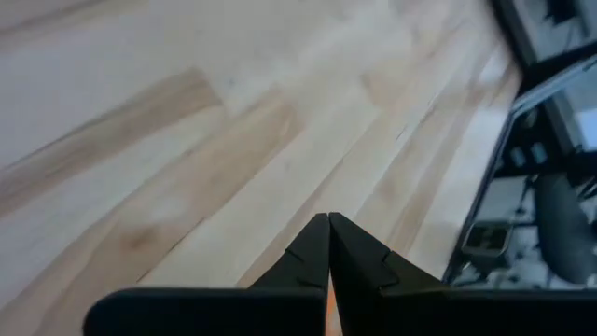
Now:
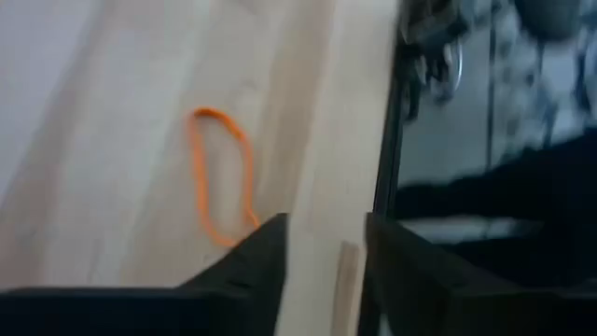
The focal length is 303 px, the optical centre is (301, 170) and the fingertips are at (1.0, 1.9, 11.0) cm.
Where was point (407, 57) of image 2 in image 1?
[460, 259]
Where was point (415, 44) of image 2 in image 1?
[468, 254]
